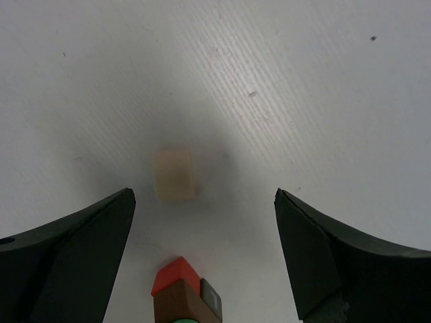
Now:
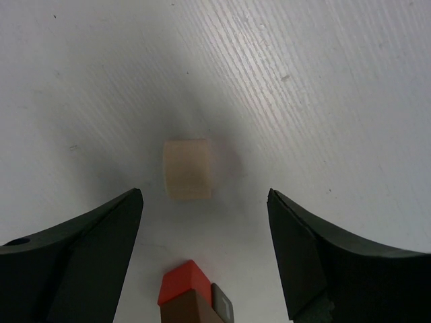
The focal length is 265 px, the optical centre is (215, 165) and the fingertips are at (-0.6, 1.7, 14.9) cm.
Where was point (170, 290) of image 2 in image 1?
[162, 283]
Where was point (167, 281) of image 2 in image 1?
[160, 276]
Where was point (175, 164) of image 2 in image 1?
[163, 168]
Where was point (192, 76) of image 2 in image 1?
[176, 95]
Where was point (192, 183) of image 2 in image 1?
[178, 183]
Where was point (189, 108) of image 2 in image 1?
[174, 121]
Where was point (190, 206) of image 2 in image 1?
[179, 207]
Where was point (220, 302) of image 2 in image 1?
[208, 294]
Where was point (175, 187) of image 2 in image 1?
[164, 188]
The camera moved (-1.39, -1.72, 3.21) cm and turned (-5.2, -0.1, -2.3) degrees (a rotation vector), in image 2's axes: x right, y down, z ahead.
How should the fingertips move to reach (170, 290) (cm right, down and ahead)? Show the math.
Match in image 1: (162, 283)
Lens distortion: small
With the camera's turn undone = (162, 283) rotated by (5.2, 0.1, 2.3) degrees = (160, 253)
Disparity in y = 253 - 290 = -37 px
Pixels from centre = 253 - 165 = 88 px
Depth = (focal length * move down - pixels from centre * move ahead) / disparity = (265 * (-1.72) - 88 * 3.21) / (-37) = (-455.8 - 282.48) / (-37) = -738.28 / (-37) = 20.0 cm
Right of the camera = (x - centre x) * depth / focal length = (170 - 215) * 20.0 / 265 = -3.4 cm
Down from the camera = (y - centre y) * depth / focal length = (290 - 165) * 20.0 / 265 = 9.4 cm
From the fingertips = (right, down, depth) - fingertips = (-3.4, 9.4, 20.0) - (-0.6, 1.7, 14.9) = (-2.8, 7.7, 5.1) cm
Between the fingers? no
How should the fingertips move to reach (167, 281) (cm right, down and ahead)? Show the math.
Match in image 1: (160, 276)
Lens distortion: small
With the camera's turn undone = (160, 276) rotated by (5.2, 0.1, 2.3) degrees = (158, 246)
Disparity in y = 246 - 281 = -35 px
Pixels from centre = 246 - 165 = 81 px
Depth = (focal length * move down - pixels from centre * move ahead) / disparity = (265 * (-1.72) - 81 * 3.21) / (-35) = (-455.8 - 260.01) / (-35) = -715.81 / (-35) = 20.5 cm
Right of the camera ≈ -3.8 cm
Down from the camera ≈ 9.1 cm
From the fingertips = (right, down, depth) - fingertips = (-3.8, 9.1, 20.5) - (-0.6, 1.7, 14.9) = (-3.2, 7.4, 5.6) cm
Between the fingers? no
